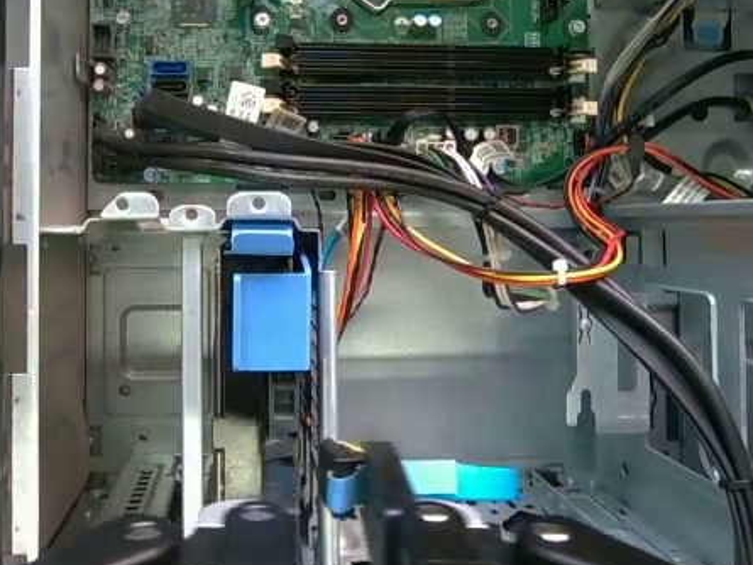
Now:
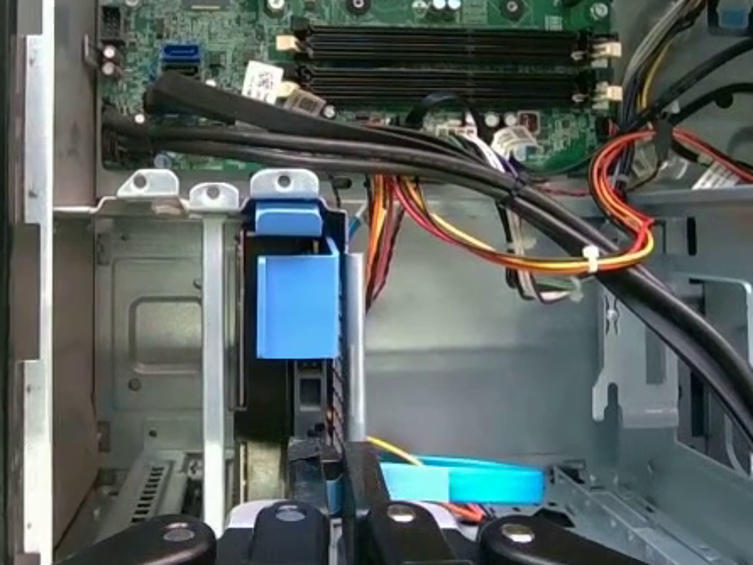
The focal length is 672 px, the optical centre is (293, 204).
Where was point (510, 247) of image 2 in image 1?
[486, 260]
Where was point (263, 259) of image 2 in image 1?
[238, 277]
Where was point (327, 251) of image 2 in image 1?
[300, 269]
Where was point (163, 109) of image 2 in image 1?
[151, 125]
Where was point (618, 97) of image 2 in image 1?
[594, 111]
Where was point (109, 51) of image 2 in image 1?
[99, 68]
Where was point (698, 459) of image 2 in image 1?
[668, 463]
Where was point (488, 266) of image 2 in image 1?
[465, 277]
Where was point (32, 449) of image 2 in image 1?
[20, 456]
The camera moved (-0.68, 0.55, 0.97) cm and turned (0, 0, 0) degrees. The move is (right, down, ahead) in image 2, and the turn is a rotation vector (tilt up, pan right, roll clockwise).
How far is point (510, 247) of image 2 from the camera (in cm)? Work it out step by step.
Match in image 1: (486, 260)
Lens distortion: small
With the camera's turn undone = (486, 260) rotated by (0, 0, 0) degrees = (486, 260)
Disparity in x = 486 - 510 = -24 px
Pixels from centre = 486 - 293 = 193 px
Depth = (focal length · move right - pixels from centre · move ahead) / disparity = (672 · (-0.68) - 193 · 0.97) / (-24) = (-456.96 - 187.21) / (-24) = -644.17 / (-24) = 26.8 cm
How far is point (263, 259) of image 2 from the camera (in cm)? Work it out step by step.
Match in image 1: (238, 277)
Lens distortion: small
With the camera's turn undone = (238, 277) rotated by (0, 0, 0) degrees = (238, 277)
Disparity in x = 238 - 263 = -25 px
Pixels from centre = 238 - 293 = -55 px
Depth = (focal length · move right - pixels from centre · move ahead) / disparity = (672 · (-0.68) - (-55) · 0.97) / (-25) = (-456.96 - (-53.35)) / (-25) = -403.61 / (-25) = 16.1 cm
